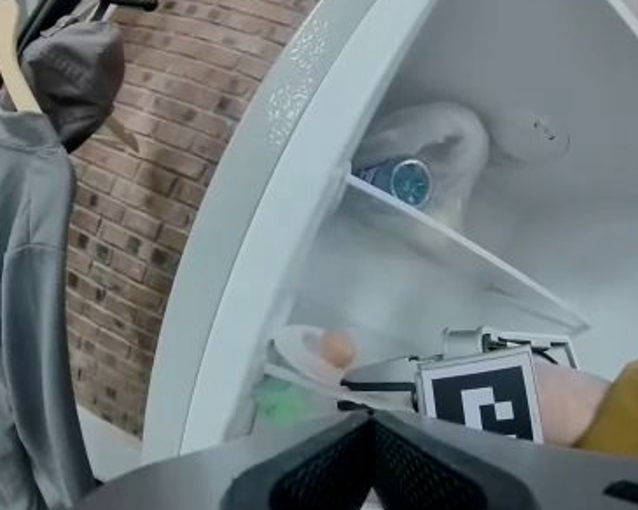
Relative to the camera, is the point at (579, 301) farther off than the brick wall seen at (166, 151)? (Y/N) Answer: N
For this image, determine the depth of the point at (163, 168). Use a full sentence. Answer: The camera is separated from the point at (163, 168) by 63.2 cm.
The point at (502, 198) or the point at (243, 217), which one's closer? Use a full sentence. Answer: Of the two, the point at (243, 217) and the point at (502, 198), the one nearest the camera is the point at (243, 217).
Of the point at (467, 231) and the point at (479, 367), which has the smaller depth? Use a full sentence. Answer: Between the point at (467, 231) and the point at (479, 367), the one more in the foreground is the point at (479, 367).
